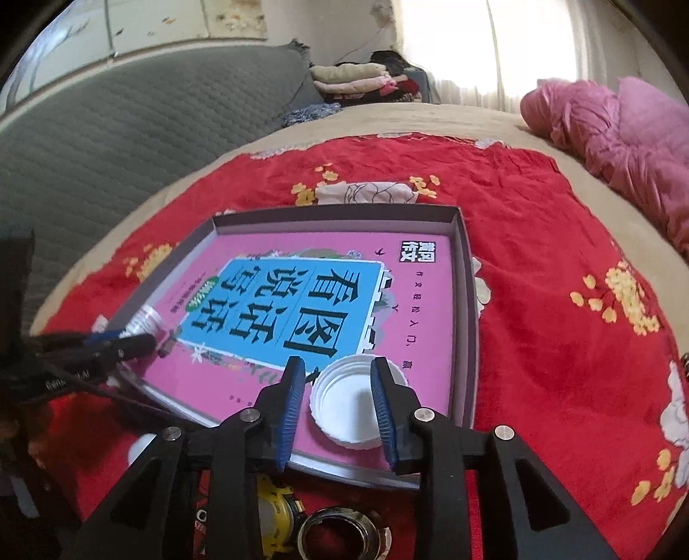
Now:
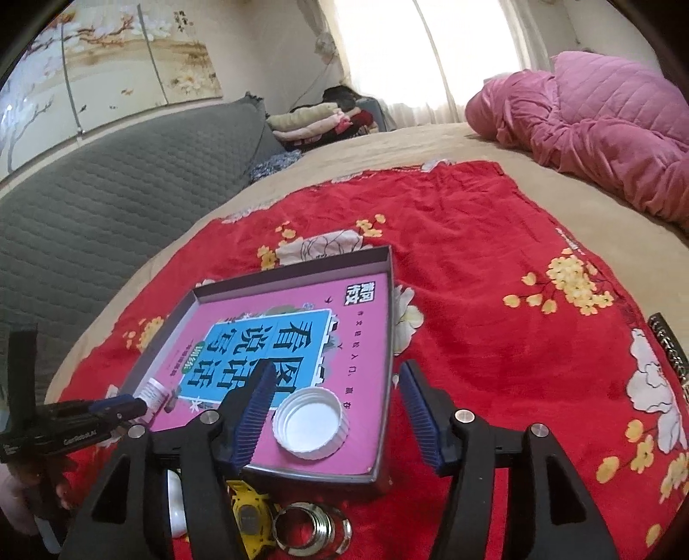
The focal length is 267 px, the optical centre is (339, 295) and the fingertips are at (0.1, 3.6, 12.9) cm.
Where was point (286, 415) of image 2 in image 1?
[325, 387]
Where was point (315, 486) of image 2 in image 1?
[355, 485]
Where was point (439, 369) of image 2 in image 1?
[506, 355]
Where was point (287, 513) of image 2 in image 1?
[324, 522]
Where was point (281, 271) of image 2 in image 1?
[321, 210]
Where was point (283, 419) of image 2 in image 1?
[321, 392]
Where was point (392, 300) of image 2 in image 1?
[459, 266]
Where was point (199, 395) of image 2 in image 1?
[204, 341]
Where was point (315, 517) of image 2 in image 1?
[362, 530]
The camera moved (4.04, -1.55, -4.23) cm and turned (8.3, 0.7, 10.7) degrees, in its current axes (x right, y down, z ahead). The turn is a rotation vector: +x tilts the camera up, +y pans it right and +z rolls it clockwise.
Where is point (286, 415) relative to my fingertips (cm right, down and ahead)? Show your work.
Match in image 1: (325, 387)
Lens distortion: too large to triangulate
Depth ≈ 17.2 cm
Right of the camera ≈ -3.8 cm
Down from the camera ≈ 8.5 cm
From the fingertips = (right, down, depth) − fingertips = (-3.8, 8.5, 17.2) − (0.1, 3.6, 12.9) = (-3.9, 4.9, 4.3) cm
Would the fingertips close on that exact spot? no
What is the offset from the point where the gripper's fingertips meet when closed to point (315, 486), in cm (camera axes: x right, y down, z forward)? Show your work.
Match in image 1: (355, 485)
Lens distortion: too large to triangulate
Depth ≈ 13.2 cm
Right of the camera ≈ -1.5 cm
Down from the camera ≈ 11.7 cm
From the fingertips = (right, down, depth) − fingertips = (-1.5, 11.7, 13.2) − (0.1, 3.6, 12.9) = (-1.6, 8.1, 0.3) cm
Would the fingertips close on that exact spot? no
